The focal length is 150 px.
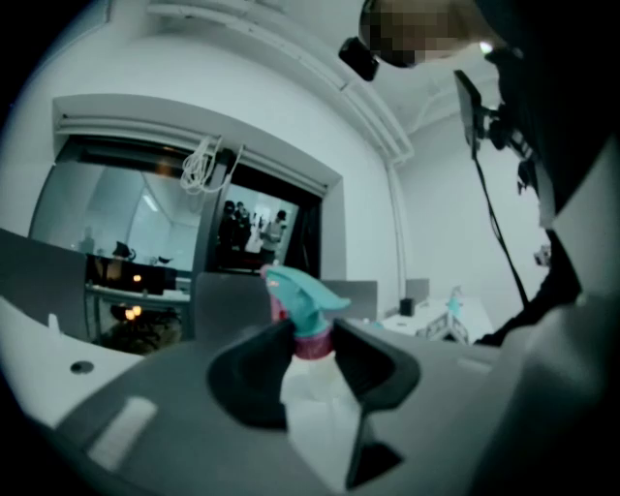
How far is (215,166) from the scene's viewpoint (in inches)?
27.93

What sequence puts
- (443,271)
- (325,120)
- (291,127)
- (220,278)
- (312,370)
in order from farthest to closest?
(443,271), (325,120), (291,127), (220,278), (312,370)

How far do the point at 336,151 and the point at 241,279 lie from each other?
1.188 m

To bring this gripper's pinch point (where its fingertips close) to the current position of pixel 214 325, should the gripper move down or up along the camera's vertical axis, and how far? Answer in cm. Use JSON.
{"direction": "down", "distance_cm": 14.9}

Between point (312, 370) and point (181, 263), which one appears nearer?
point (312, 370)

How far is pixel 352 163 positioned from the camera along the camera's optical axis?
1.188m

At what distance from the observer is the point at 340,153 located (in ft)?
3.593

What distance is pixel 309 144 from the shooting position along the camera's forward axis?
86.3 cm

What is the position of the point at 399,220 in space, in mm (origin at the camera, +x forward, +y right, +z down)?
(1640, 1101, -347)

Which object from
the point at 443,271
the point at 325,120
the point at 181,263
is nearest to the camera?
the point at 181,263

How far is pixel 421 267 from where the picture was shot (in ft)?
5.366

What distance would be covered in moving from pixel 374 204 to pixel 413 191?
1.060 m

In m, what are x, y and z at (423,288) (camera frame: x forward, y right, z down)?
(1.211, 1.117, 0.398)

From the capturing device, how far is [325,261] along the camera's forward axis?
3.471ft

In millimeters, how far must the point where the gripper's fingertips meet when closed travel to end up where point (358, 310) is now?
612

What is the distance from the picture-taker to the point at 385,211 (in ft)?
4.909

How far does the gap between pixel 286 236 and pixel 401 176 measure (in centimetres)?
204.1

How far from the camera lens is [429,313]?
0.832 m

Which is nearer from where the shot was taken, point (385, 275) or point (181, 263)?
point (181, 263)

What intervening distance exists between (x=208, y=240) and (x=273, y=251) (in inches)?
22.01

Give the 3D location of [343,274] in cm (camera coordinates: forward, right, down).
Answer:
(90.7, 20.5, 16.9)

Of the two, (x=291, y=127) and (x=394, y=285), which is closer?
(x=291, y=127)

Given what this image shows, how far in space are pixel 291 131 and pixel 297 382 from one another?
1188 mm

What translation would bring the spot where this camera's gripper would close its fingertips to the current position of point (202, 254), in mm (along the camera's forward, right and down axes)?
(504, -534, -24)

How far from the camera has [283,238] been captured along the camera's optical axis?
1.240 m

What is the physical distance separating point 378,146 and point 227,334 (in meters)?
2.484

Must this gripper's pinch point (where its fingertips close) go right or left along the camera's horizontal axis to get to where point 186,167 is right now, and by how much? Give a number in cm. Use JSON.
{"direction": "left", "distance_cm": 60.7}
